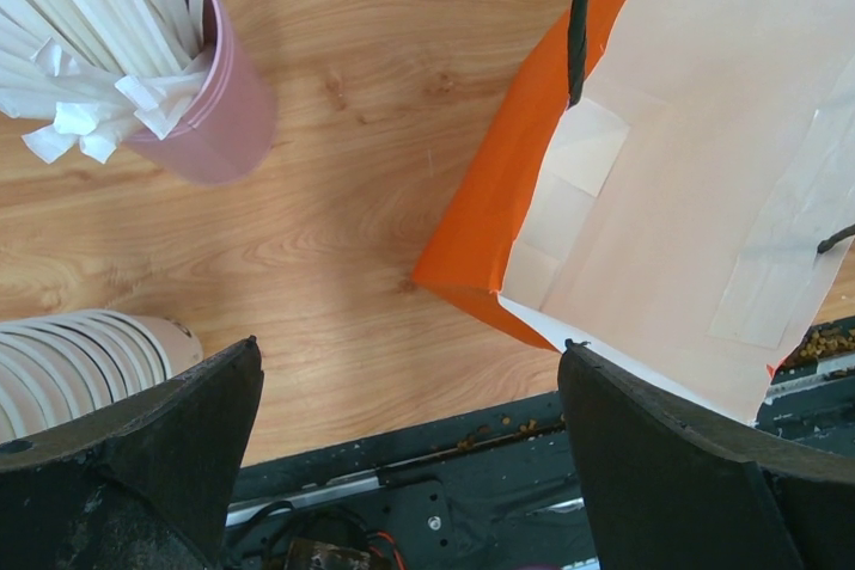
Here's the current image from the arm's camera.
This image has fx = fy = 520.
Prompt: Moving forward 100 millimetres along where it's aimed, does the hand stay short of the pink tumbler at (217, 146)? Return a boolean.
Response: True

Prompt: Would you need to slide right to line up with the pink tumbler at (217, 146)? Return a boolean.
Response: False

